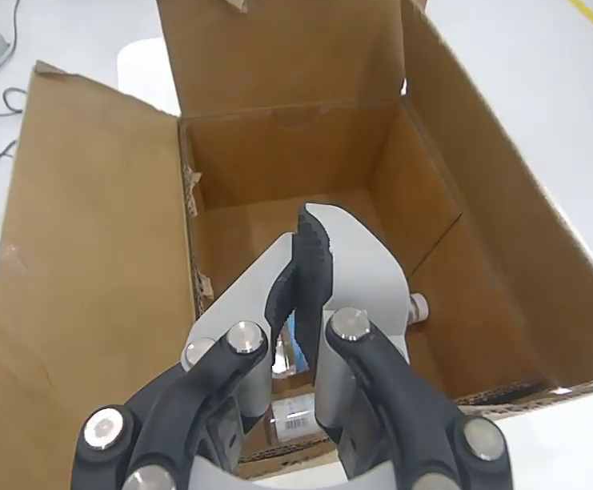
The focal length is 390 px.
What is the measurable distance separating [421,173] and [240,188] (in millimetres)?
216

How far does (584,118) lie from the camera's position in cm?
151.9

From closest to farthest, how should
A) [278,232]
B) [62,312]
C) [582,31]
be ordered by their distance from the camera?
1. [62,312]
2. [278,232]
3. [582,31]

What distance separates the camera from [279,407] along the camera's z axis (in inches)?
13.73

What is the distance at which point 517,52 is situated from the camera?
1.703m

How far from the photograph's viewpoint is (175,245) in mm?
289

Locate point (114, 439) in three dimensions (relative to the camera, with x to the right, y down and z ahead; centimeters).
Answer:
(-3.3, 3.4, 6.7)

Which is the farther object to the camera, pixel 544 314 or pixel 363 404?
pixel 544 314

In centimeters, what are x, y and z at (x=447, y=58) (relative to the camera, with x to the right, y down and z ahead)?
(11.6, -14.4, 29.1)

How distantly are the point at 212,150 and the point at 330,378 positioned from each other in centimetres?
36.0

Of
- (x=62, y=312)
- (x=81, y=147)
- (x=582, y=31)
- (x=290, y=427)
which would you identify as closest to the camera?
(x=62, y=312)

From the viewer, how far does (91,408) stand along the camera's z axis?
0.202 m

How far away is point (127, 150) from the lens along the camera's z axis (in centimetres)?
29.6

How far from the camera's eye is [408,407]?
70mm

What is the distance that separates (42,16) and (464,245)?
2.037 meters

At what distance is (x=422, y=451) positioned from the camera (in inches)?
2.46

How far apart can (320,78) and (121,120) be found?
0.601 ft

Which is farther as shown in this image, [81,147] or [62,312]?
[81,147]

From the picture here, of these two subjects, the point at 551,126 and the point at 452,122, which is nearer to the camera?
the point at 452,122

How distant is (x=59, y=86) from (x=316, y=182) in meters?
0.298

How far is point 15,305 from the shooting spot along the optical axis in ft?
0.643

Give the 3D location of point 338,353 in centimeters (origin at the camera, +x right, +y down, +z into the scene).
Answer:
(0.8, 2.4, 8.2)

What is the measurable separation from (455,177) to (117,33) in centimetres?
173.3
